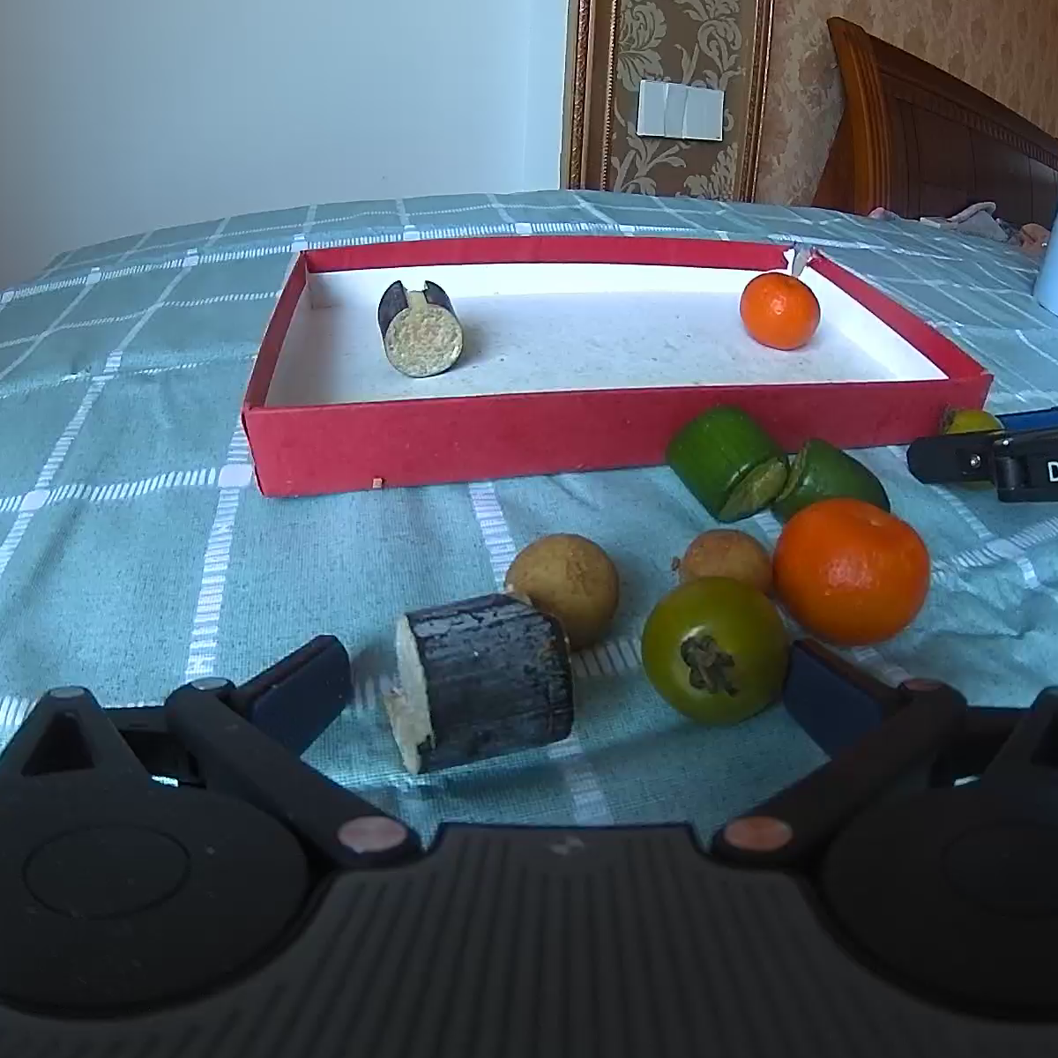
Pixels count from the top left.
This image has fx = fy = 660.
Could a parallel gripper set to 0.7 in close around the green tomato at (x=715, y=642)? Answer: nope
What is the distance between the camera and the green tomato at (x=715, y=642)? [inches] Round it. Answer: 5 in
If I'm looking through this camera, how far away is the orange at (x=847, y=566)? [inches] Round it. Answer: 6 in
Based on this photo, what's the distance between the orange at (x=847, y=566) and the green tomato at (x=715, y=642)? [inches] Round it. Answer: 2 in
